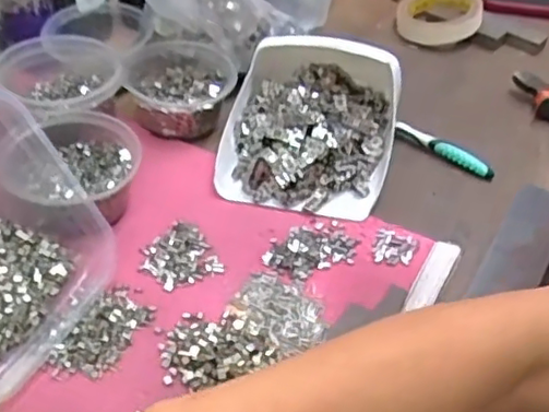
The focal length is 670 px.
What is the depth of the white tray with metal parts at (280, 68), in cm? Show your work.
Edges: (346, 39), (318, 214)
Physical span ≈ 16.5 cm
Span in pixels = √((346 - 318)² + (214 - 39)²) = 177 px
Depth = focal length · physical span / span in pixels = 670 · 16.5 / 177 = 62.5 cm
